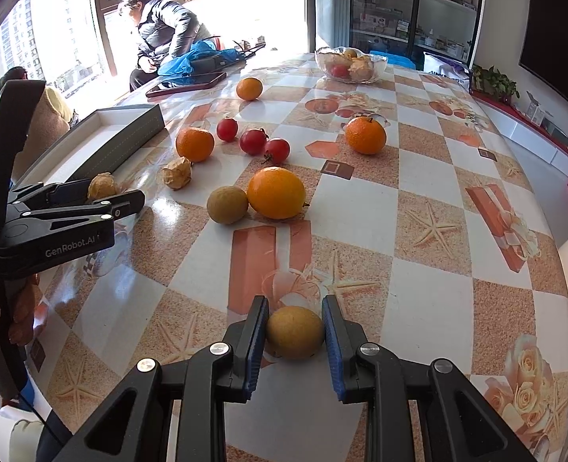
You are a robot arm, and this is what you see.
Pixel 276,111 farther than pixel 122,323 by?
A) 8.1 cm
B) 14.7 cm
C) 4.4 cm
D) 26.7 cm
B) 14.7 cm
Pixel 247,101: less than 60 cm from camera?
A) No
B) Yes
B) Yes
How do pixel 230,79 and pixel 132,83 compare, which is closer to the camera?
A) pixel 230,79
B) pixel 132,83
A) pixel 230,79
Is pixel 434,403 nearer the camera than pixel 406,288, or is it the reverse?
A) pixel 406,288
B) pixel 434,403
B) pixel 434,403
